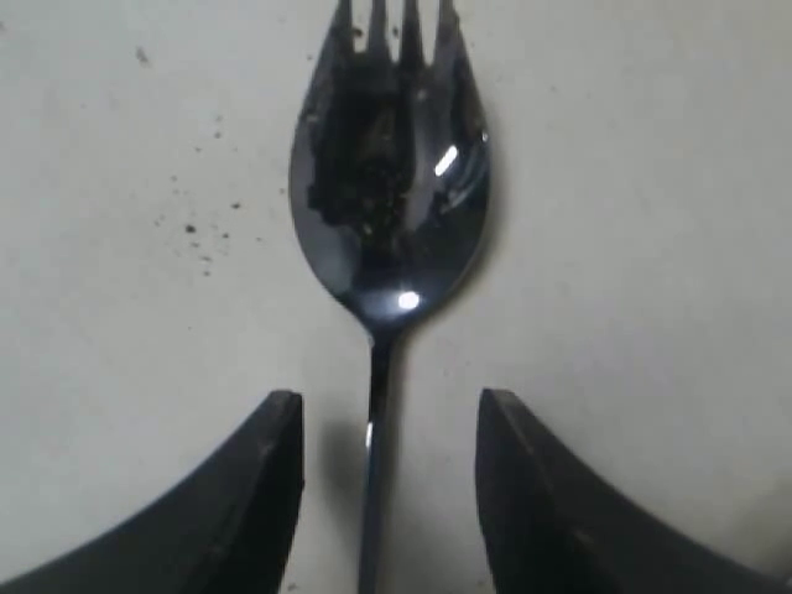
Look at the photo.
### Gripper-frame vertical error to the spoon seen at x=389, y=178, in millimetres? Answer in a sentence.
It's 48mm up.

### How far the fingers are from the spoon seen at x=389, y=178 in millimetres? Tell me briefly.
Distance from the fingertips to the spoon seen at x=389, y=178: 50mm.

